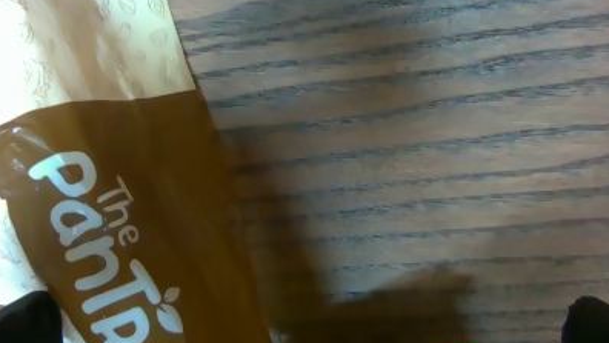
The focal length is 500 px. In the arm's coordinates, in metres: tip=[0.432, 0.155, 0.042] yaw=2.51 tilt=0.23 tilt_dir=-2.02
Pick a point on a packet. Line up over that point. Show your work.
Packet: pixel (34, 171)
Where the gripper would land: (333, 227)
Error right in the image ≈ -0.051 m
Error up in the image ≈ 0.029 m
Image right, in the arm's axes = (cos(yaw), sin(yaw)) = (cos(2.51), sin(2.51)) = (-0.807, 0.590)
Image up, in the arm's axes = (-sin(yaw), cos(yaw)) = (-0.590, -0.807)
Move = error right * image right + error up * image up = -0.051 * (-0.807, 0.590) + 0.029 * (-0.590, -0.807) = (0.024, -0.053) m
Goal = tip + move = (0.432, 0.155) + (0.024, -0.053) = (0.456, 0.102) m
Length of the move = sqrt(0.024^2 + (-0.053)^2) = 0.058 m
Already lined up (within 0.02 m)? 0.058 >= 0.02, so no
